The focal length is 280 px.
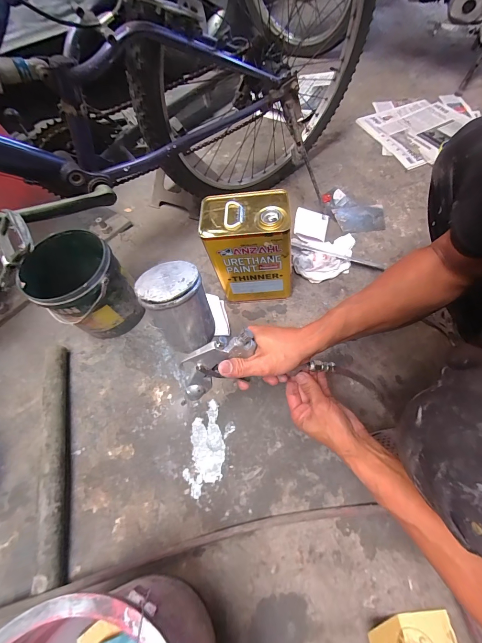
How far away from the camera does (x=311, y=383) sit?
413 mm

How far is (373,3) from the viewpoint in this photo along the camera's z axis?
549mm

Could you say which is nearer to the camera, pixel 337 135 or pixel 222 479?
pixel 222 479

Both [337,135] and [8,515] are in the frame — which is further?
[337,135]

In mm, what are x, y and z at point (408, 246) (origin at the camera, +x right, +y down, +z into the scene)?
(451, -206, 717)

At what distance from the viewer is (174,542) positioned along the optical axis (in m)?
0.537

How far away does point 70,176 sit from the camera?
504 mm

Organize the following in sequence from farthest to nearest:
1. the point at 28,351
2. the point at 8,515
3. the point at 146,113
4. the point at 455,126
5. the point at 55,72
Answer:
1. the point at 455,126
2. the point at 28,351
3. the point at 8,515
4. the point at 146,113
5. the point at 55,72

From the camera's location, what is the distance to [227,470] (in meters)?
0.574

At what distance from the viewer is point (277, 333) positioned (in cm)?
37.5

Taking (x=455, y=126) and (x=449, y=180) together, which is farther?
(x=455, y=126)

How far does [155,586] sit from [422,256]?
0.594m

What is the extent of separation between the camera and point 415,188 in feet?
2.564

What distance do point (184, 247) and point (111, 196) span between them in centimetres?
30.6

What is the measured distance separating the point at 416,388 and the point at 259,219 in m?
0.466

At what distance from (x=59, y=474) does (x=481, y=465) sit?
2.168 feet

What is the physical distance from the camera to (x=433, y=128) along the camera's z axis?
871mm

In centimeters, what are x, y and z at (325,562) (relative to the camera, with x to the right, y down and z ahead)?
(14.2, 38.7, 49.4)

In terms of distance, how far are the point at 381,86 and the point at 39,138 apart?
125.6 centimetres

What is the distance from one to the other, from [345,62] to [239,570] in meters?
1.115

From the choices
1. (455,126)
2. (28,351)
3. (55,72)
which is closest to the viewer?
(55,72)

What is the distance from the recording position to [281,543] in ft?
1.685

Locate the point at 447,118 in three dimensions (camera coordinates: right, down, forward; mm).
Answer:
(723, -712, 883)
